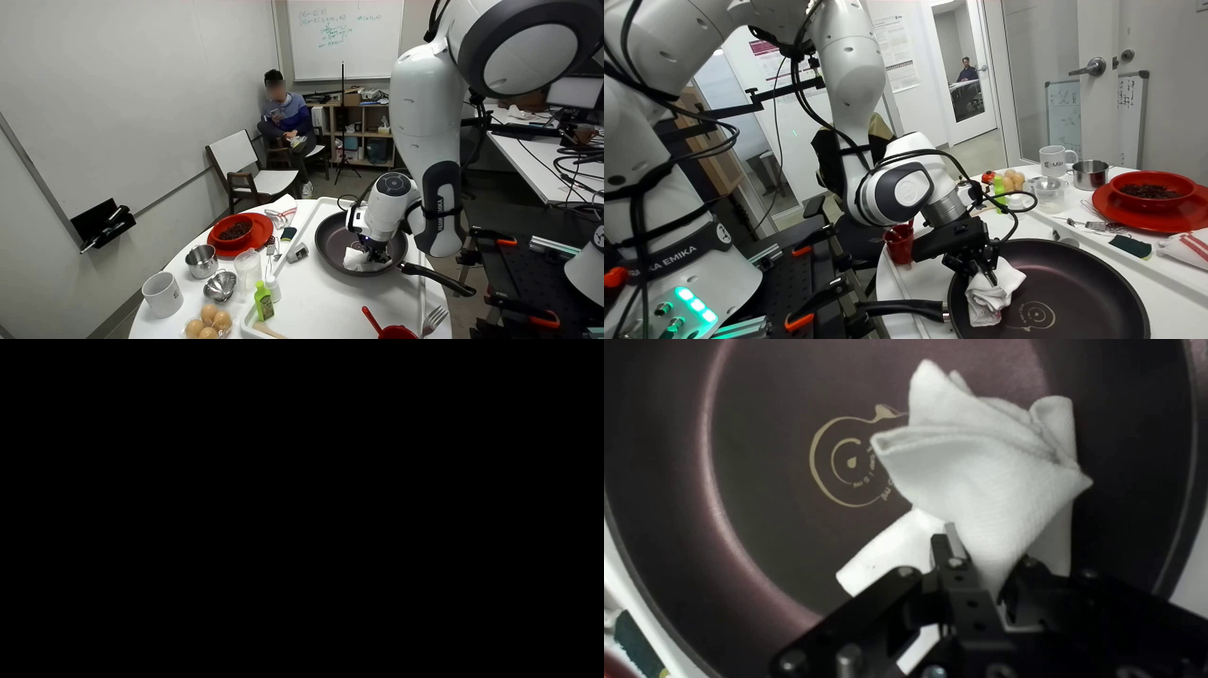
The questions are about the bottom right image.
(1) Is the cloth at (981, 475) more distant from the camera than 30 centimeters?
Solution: no
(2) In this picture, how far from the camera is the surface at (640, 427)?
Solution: 23.1 centimeters
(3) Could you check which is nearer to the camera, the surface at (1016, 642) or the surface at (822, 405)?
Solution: the surface at (1016, 642)
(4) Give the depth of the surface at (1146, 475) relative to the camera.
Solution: 13.3 centimeters
